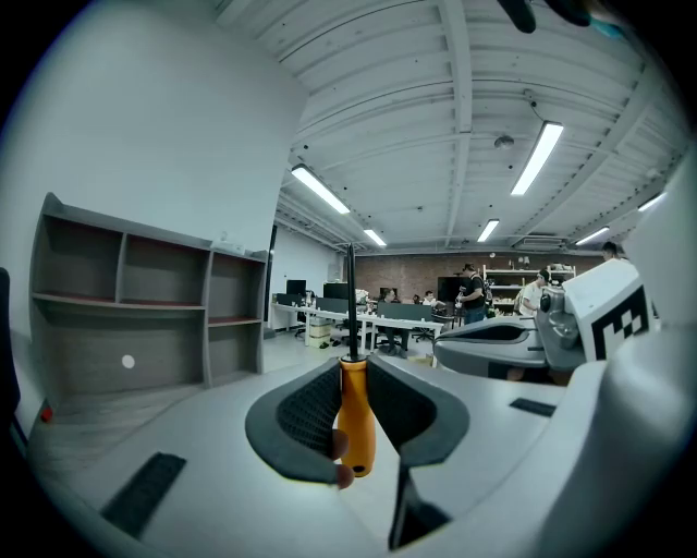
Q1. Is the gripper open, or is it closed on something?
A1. It is closed around the handle of a screwdriver.

Q2. The point at (441, 183): how much farther than the point at (202, 226), in m?
A2. 1.62 m

Q3. Quick check: how far is the screwdriver at (354, 409) from the point at (231, 255), in m?
A3. 0.68 m

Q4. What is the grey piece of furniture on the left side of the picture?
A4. A shelf unit with open compartments

Q5. Please tell me the depth of the point at (231, 255) as seen from the camera. Measure in m.
A5. 0.56 m

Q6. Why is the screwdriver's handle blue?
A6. The screwdriver's handle isn't blue; it's orange.

Q7. In terms of depth, which comes first from the camera: the point at (342, 316) or the screwdriver at (354, 409)?
A7. The screwdriver at (354, 409)

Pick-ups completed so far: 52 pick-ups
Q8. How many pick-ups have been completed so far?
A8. 52 pick-ups

